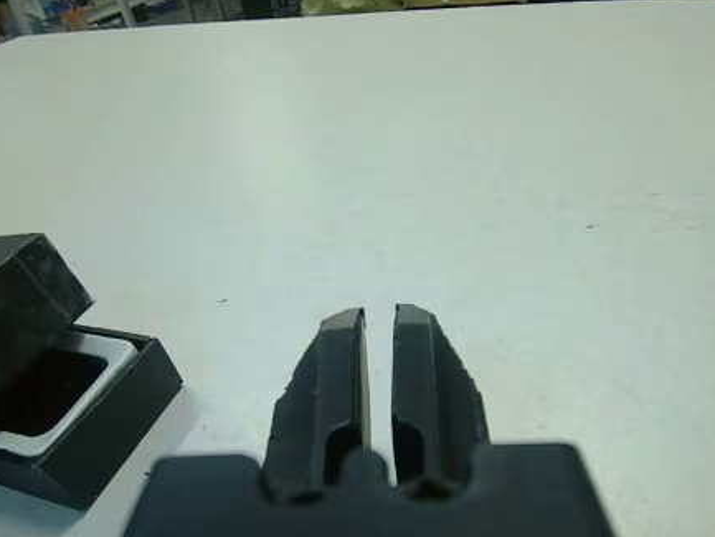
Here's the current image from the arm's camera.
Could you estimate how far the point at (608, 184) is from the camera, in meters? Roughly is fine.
0.23

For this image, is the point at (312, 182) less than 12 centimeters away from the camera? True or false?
false

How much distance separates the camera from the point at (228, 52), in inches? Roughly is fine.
22

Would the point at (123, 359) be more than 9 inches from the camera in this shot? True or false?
false

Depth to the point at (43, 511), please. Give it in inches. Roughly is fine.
5

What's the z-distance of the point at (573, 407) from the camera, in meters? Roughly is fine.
0.14

